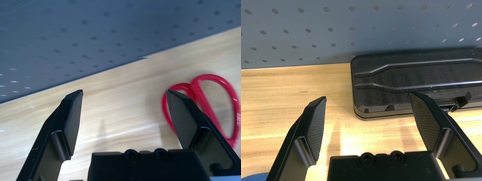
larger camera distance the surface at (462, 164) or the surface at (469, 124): The surface at (469, 124)
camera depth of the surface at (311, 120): 86 millimeters
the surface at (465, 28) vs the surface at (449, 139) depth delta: 162 millimeters
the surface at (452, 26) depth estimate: 235 millimeters
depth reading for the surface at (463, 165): 69 millimeters
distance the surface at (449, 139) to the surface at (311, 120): 78 millimeters
